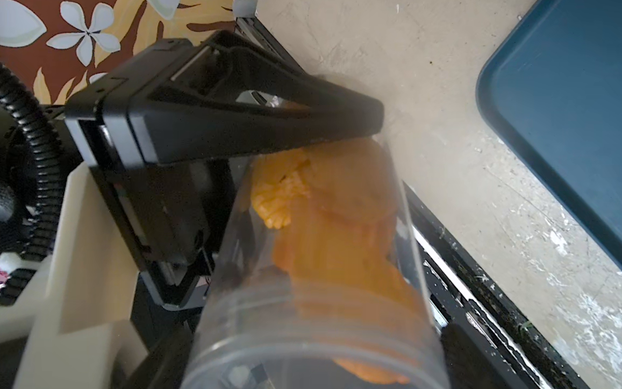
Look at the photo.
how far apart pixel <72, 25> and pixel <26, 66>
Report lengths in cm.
8.9 cm.

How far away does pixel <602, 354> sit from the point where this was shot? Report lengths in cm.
29.9 cm.

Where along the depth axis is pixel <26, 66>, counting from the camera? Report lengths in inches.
20.2 in.

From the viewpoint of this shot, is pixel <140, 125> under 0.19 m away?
Yep.

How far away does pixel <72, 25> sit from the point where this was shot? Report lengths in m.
0.507 m.

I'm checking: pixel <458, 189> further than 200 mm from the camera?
Yep.

